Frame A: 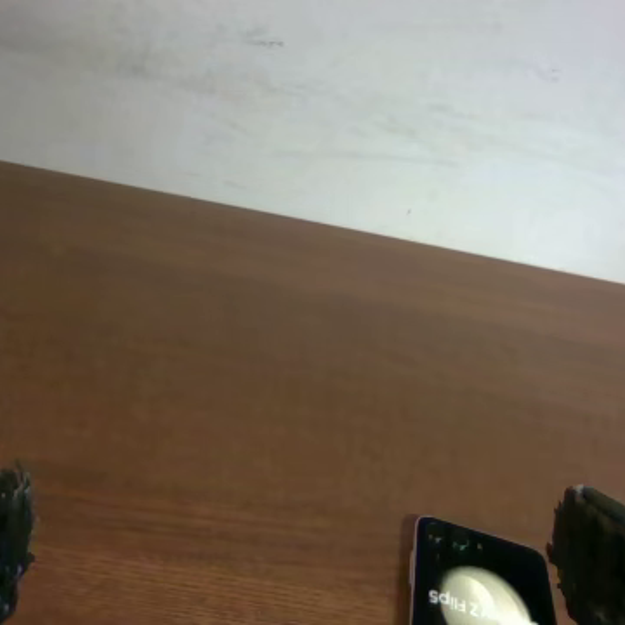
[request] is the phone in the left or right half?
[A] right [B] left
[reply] A
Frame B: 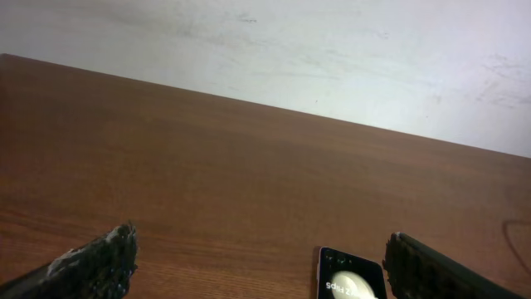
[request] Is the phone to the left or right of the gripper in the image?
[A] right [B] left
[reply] A
